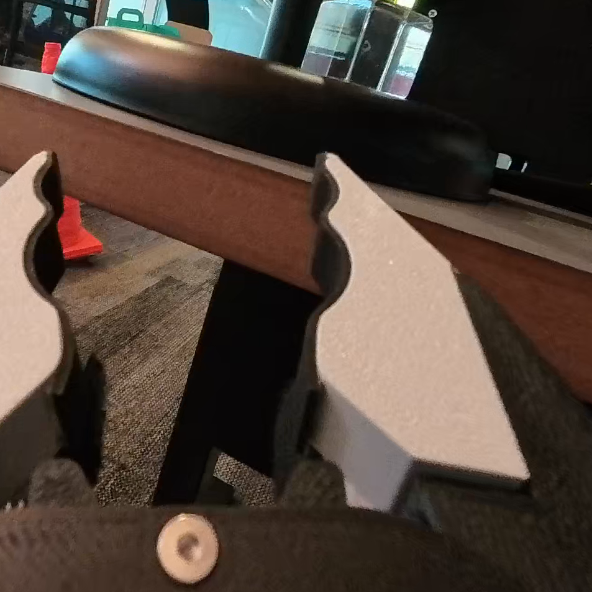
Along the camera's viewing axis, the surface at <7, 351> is 70 mm out.
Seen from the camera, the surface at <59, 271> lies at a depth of 98 mm.
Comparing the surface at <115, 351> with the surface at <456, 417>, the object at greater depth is the surface at <115, 351>.
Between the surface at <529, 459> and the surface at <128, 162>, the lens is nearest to the surface at <529, 459>.
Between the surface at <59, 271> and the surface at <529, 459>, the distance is 85 mm.
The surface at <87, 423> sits 1012 mm from the camera.
